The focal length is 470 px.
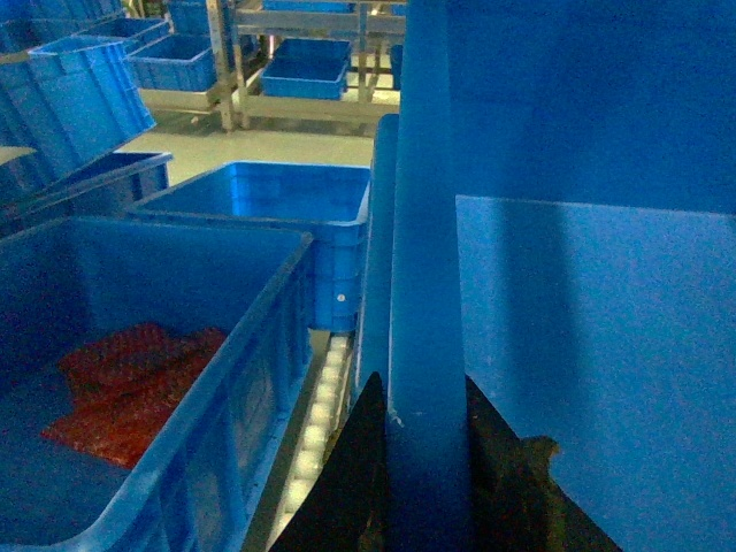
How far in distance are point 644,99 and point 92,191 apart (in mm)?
787

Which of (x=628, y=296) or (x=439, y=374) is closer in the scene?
(x=439, y=374)

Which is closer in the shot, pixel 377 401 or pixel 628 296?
pixel 377 401

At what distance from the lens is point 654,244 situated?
312mm

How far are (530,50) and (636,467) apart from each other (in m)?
0.223

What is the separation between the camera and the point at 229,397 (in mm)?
315

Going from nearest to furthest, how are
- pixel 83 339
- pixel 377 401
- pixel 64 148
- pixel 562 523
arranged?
pixel 562 523
pixel 377 401
pixel 83 339
pixel 64 148

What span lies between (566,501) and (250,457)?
361 mm

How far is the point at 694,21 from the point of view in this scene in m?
0.230

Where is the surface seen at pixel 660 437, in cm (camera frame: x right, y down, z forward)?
(14.8, 8.0, 24.4)

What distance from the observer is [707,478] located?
0.760 feet

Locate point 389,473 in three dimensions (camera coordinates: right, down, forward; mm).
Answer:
(2, 31, 76)

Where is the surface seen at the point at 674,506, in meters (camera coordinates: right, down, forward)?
(0.142, 0.106, 0.223)

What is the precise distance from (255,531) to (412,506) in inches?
14.59

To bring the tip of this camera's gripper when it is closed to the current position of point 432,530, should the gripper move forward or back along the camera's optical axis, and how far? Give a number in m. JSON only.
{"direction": "back", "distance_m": 0.028}

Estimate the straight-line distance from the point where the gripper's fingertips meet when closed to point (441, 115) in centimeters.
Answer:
8.6

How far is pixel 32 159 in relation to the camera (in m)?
0.653

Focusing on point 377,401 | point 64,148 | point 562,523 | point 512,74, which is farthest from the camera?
point 64,148

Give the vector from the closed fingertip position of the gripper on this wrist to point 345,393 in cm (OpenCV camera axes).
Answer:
(-4.8, 10.5, 45.2)

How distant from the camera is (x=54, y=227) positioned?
1.834 feet

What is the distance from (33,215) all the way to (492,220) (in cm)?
63.7

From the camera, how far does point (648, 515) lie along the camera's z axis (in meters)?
0.219

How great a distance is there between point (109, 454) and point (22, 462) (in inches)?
3.04

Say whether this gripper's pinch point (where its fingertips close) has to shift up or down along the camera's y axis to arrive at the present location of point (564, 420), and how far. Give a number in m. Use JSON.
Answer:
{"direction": "down", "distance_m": 0.049}

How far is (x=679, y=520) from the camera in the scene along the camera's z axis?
0.718ft

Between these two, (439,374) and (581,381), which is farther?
(581,381)

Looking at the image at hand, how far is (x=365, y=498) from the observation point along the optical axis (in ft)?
0.224
